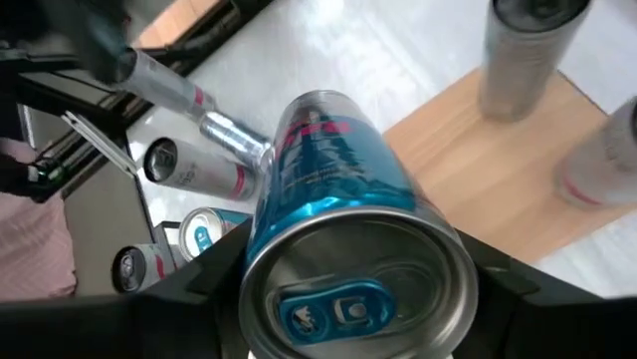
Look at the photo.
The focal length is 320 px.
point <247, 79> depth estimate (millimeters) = 561
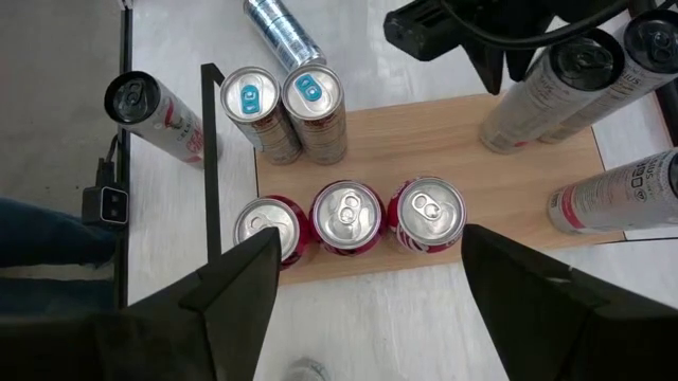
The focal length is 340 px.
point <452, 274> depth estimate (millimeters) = 417
